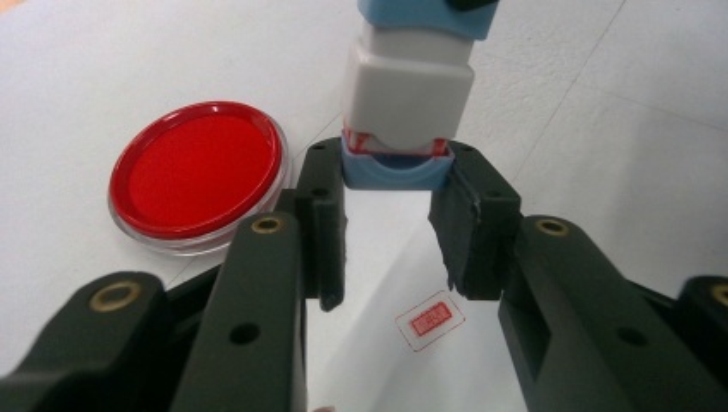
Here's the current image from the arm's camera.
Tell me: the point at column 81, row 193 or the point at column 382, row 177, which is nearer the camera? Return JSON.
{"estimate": "point at column 382, row 177"}
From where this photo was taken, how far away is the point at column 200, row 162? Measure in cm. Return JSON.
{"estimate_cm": 16.7}
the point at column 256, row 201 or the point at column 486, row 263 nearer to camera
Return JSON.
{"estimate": "point at column 486, row 263"}
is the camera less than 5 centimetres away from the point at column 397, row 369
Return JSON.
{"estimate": false}
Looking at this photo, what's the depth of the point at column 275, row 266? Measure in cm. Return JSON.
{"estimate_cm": 6.6}
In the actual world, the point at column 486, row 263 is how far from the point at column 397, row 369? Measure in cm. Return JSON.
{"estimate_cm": 5.9}
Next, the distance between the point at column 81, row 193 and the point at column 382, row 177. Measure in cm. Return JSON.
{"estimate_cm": 16.2}
